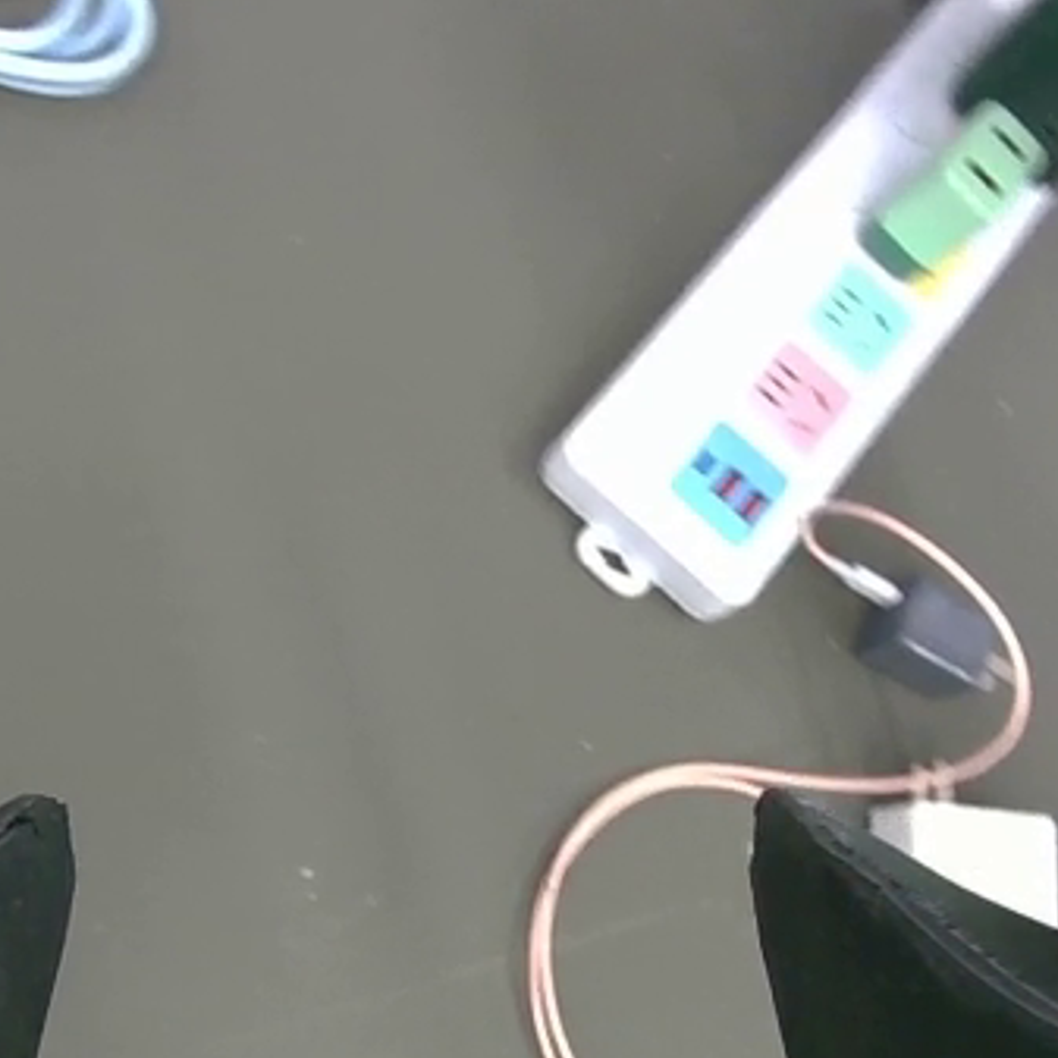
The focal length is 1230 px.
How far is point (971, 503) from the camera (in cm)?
45.4
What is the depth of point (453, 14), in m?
0.449
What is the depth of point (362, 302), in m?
0.417
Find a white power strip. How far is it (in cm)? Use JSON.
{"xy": [755, 397], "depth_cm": 40.7}
